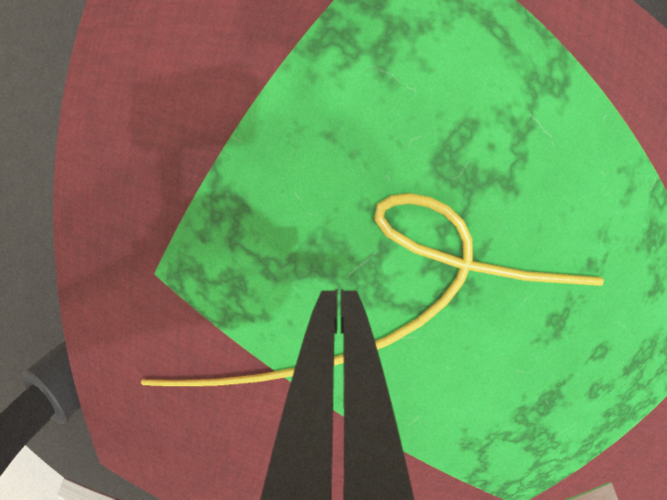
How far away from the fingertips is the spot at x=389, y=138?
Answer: I estimate 9.1 cm.
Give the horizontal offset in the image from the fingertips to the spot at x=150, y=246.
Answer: Something like 13.1 cm left.
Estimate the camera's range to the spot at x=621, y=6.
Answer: 11.2 cm.
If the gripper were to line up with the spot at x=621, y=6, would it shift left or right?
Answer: Confirmed: right.
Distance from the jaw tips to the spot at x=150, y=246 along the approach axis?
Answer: About 8.6 cm along the axis.
